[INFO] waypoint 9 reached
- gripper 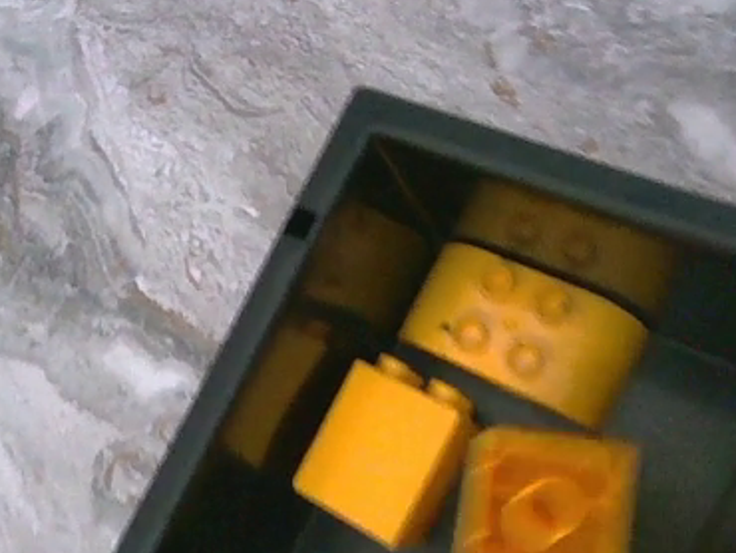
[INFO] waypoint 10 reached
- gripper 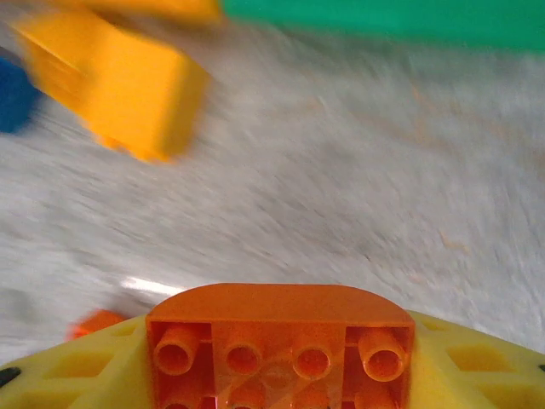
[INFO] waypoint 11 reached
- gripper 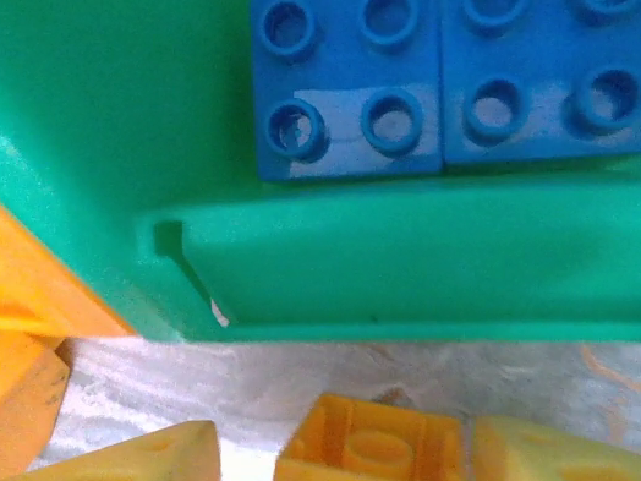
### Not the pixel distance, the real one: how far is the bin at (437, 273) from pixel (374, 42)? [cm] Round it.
4

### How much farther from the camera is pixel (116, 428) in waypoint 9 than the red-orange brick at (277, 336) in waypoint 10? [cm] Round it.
19

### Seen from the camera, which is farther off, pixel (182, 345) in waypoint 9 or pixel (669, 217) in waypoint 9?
pixel (182, 345) in waypoint 9

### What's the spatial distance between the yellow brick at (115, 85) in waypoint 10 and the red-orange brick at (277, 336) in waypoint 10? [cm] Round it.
11

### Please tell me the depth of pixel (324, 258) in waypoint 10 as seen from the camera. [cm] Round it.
15

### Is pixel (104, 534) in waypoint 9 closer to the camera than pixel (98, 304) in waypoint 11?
no

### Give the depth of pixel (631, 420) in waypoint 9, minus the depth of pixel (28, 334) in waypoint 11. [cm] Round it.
10

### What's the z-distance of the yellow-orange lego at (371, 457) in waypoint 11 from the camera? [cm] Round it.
8

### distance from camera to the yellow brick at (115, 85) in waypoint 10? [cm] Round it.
12

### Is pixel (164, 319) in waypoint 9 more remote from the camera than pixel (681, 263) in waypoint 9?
yes

